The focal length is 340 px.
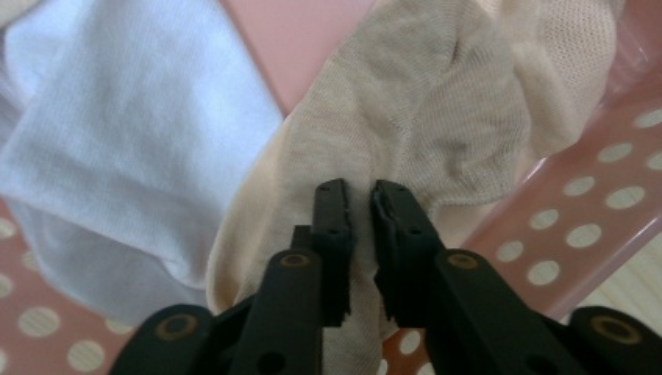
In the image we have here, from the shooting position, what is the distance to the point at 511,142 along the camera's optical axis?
9.2 centimetres

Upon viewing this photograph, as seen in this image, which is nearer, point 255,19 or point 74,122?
point 74,122

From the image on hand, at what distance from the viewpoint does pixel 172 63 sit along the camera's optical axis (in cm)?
10.1

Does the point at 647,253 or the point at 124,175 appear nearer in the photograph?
the point at 124,175

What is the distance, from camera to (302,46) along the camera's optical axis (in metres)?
0.115

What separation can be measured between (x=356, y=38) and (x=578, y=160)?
0.087 meters

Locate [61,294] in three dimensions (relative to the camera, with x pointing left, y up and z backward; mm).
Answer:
(79, -32, -99)

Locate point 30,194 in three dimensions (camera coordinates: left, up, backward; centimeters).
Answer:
(7.1, -0.2, -8.0)

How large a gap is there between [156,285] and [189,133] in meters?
0.053

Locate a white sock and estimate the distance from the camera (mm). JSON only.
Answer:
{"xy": [133, 147], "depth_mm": 96}

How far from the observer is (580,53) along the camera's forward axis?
10.5 centimetres

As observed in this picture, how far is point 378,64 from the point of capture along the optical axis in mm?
90

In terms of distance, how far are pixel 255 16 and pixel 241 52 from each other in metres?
0.014

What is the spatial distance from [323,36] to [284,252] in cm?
7.7

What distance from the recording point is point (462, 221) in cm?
11.4

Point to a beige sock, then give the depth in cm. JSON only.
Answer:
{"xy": [422, 133], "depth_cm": 9.4}

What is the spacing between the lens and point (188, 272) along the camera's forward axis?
10.7 centimetres

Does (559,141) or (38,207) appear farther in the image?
(559,141)

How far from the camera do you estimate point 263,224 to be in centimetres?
9.3
